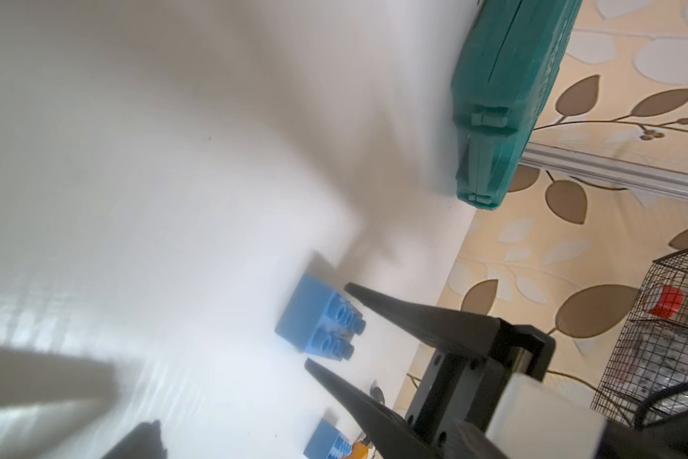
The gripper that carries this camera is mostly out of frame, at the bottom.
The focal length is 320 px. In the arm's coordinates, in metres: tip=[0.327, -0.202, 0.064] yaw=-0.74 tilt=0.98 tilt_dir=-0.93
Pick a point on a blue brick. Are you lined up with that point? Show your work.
Blue brick: at (322, 321)
Spot straight below the gripper: (194, 357)
Offset right in the picture ≈ 0.055 m
Offset up in the picture ≈ -0.017 m (as if seen from straight overhead; perspective puts the point's pixel above the landing spot)
Picture right, in the arm's axes = (cos(yaw), sin(yaw)) = (cos(-0.74), sin(-0.74)) = (0.738, -0.674)
Picture up, in the arm's axes = (-sin(yaw), cos(yaw)) = (0.674, 0.738)
Move = offset right · picture right + offset up · picture up = 0.055 · (0.738, -0.674) + (-0.017) · (0.674, 0.738) = (0.029, -0.050) m
New position = tip + move = (0.327, -0.202) + (0.029, -0.050) = (0.356, -0.252) m
Distance to move = √(0.029² + (-0.050)²) = 0.058 m
Lined up (within 0.02 m)? 0.058 ≥ 0.02, so no
